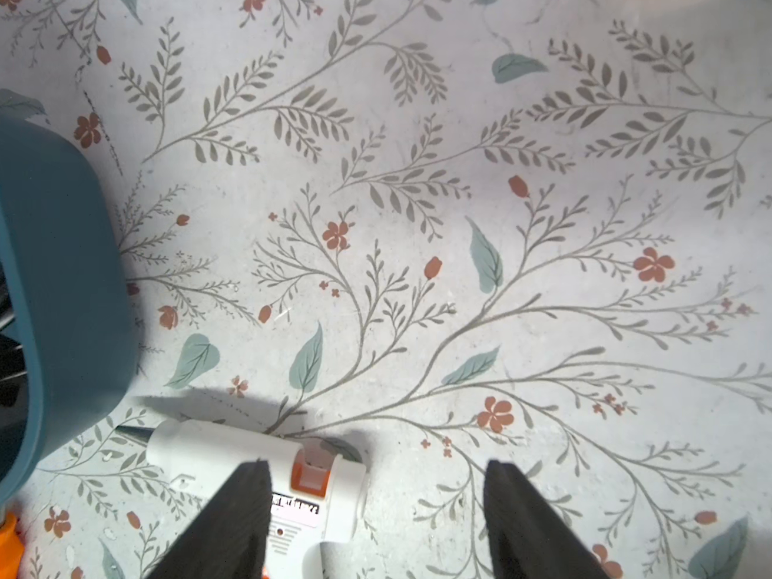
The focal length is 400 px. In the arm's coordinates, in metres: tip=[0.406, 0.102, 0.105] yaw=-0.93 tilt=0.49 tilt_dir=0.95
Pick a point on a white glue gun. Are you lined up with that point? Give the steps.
White glue gun: at (198, 450)
Spot straight below the gripper: (409, 378)
Offset right in the picture ≈ -0.094 m
Offset up in the picture ≈ -0.031 m
Picture right, in the arm's axes = (cos(yaw), sin(yaw)) = (cos(-0.93), sin(-0.93)) = (0.598, -0.802)
Picture up, in the arm's axes = (-sin(yaw), cos(yaw)) = (0.802, 0.598)
Move = offset right × picture right + offset up × picture up = -0.094 × (0.598, -0.802) + (-0.031) × (0.802, 0.598) = (-0.081, 0.057) m
Goal = tip + move = (0.406, 0.102) + (-0.081, 0.057) = (0.325, 0.159) m
Distance to move = √((-0.081)² + 0.057²) = 0.099 m
Lined up (within 0.02 m)? 0.099 ≥ 0.02, so no
